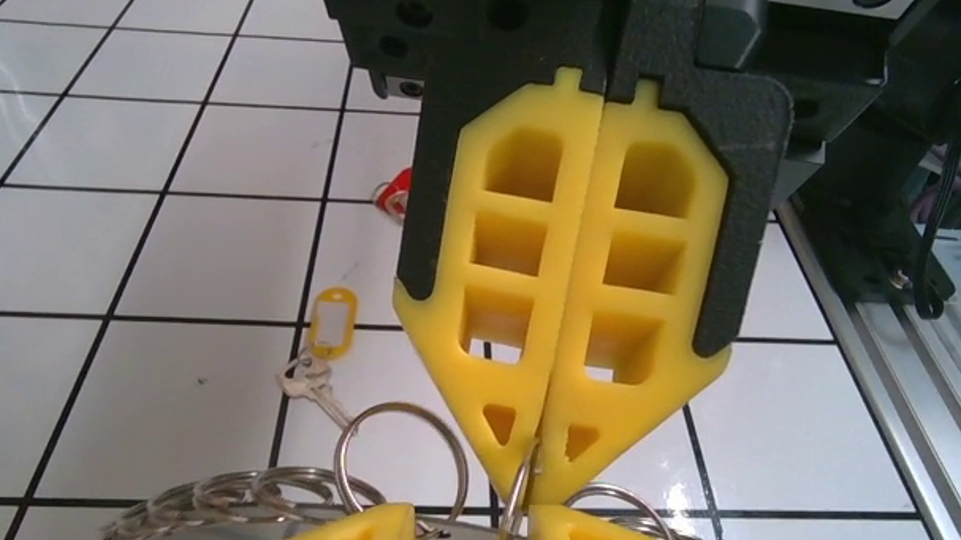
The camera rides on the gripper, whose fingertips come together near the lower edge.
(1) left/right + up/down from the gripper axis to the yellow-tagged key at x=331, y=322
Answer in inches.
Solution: left: 2.9in, down: 3.3in
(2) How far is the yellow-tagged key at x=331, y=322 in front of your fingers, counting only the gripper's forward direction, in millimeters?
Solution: about 228mm
